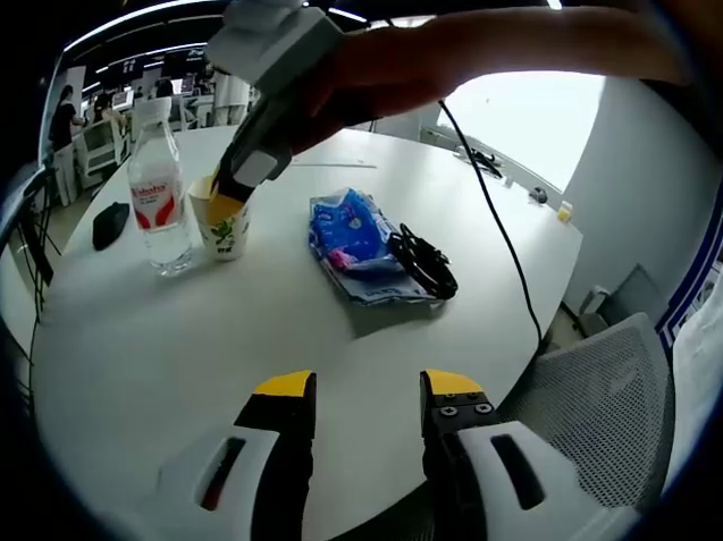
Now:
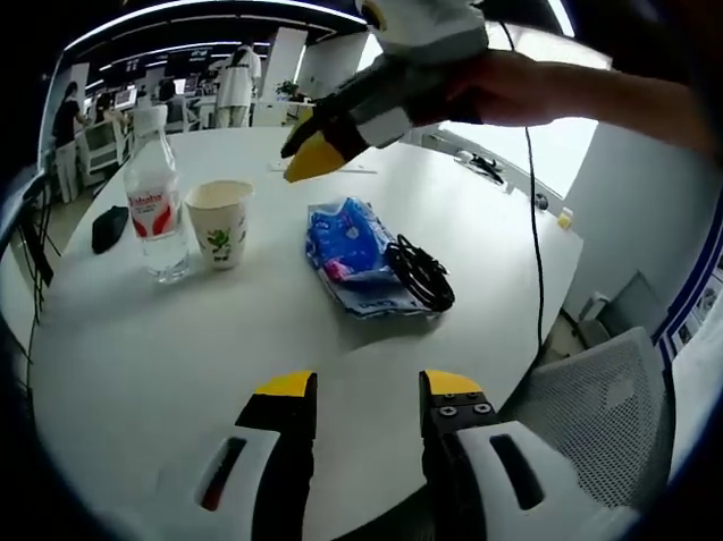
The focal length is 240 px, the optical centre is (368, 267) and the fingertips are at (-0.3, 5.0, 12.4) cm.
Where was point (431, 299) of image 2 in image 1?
[435, 287]
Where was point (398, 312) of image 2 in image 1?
[403, 299]
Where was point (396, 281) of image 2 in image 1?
[400, 270]
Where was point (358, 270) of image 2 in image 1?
[361, 259]
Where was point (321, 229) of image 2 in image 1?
[324, 220]
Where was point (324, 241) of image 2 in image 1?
[326, 231]
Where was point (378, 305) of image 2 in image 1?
[383, 293]
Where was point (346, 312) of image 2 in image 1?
[351, 300]
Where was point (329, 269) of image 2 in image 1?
[333, 258]
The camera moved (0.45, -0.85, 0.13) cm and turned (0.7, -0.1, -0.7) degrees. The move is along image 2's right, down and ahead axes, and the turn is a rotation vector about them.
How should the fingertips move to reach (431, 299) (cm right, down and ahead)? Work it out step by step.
Same point in image 1: (435, 287)
Lens distortion: small
Without the rotation = (435, 287) rotated by (-0.7, 0.1, 0.7) degrees = (435, 291)
Disparity in y = 291 − 299 = -8 px, too small to triangulate
Depth by eye ≈ 23.8 cm
Right of the camera ≈ 6.4 cm
Down from the camera ≈ 3.3 cm
Offset = (right, down, depth) − fingertips = (6.4, 3.3, 23.8) − (-0.3, 5.0, 12.4) = (6.7, -1.7, 11.4) cm
Between the fingers? no
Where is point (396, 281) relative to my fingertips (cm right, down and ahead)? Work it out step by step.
Same point in image 1: (400, 270)
Lens distortion: small
Without the rotation = (400, 270) rotated by (-0.7, 0.1, 0.7) degrees = (400, 273)
Disparity in y = 273 − 281 = -8 px, too small to triangulate
Depth by eye ≈ 26.2 cm
Right of the camera = (x − centre x) × depth / focal length = (396 − 368) × 26.2 / 240 = 3.1 cm
Down from the camera = (y − centre y) × depth / focal length = (281 − 267) × 26.2 / 240 = 1.5 cm
Offset = (right, down, depth) − fingertips = (3.1, 1.5, 26.2) − (-0.3, 5.0, 12.4) = (3.4, -3.5, 13.8) cm
Between the fingers? no
